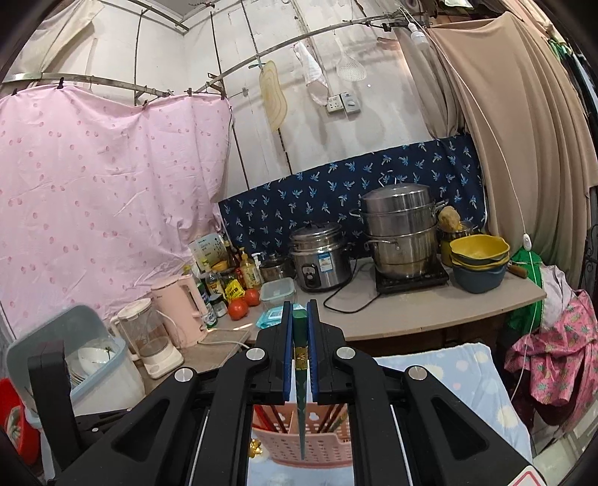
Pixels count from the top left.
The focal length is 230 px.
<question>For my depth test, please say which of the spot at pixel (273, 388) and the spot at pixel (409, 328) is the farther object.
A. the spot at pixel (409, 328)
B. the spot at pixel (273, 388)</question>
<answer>A</answer>
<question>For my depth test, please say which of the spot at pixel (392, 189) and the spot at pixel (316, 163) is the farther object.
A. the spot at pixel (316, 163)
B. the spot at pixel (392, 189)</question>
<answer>A</answer>
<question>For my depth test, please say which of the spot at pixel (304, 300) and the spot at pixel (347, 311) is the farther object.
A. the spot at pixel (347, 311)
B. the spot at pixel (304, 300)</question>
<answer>B</answer>
